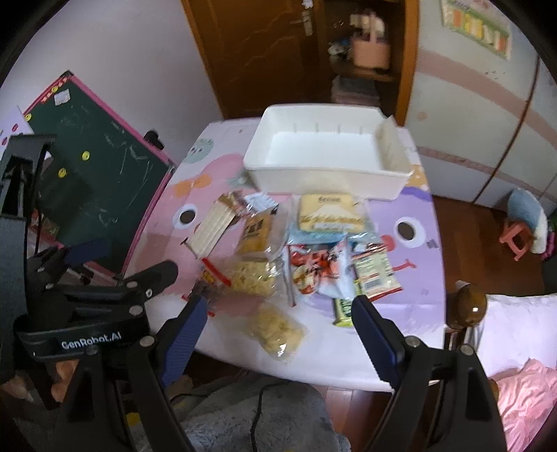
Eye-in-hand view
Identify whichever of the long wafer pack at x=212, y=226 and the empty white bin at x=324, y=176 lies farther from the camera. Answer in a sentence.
The more distant is the long wafer pack.
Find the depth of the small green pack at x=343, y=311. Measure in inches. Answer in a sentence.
The small green pack at x=343, y=311 sits about 11.6 inches away.
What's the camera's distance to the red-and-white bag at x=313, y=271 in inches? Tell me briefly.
12.1 inches or so.
